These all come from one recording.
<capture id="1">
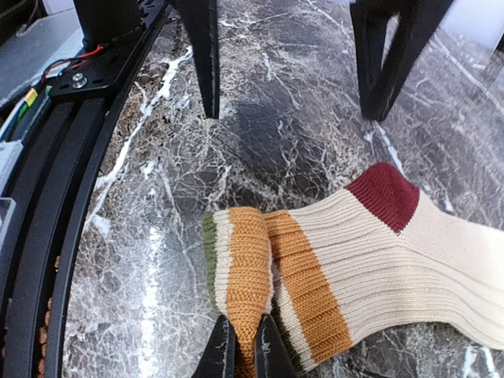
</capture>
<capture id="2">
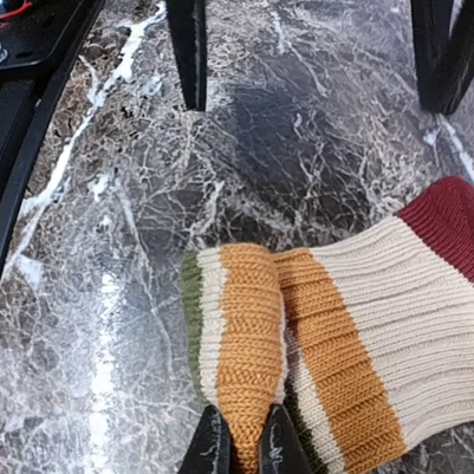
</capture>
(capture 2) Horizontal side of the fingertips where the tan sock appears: right
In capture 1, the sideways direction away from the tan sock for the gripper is left.
